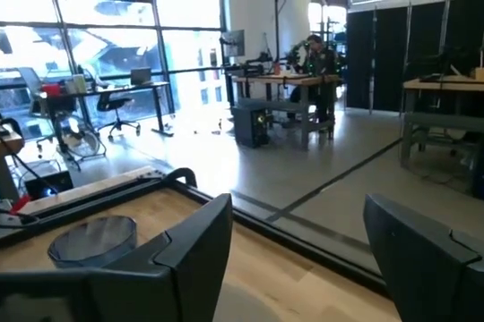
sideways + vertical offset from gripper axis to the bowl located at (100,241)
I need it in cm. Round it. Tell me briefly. 23 cm to the left and 17 cm down, roughly.
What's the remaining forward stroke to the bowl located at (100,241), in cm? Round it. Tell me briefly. 21 cm more.
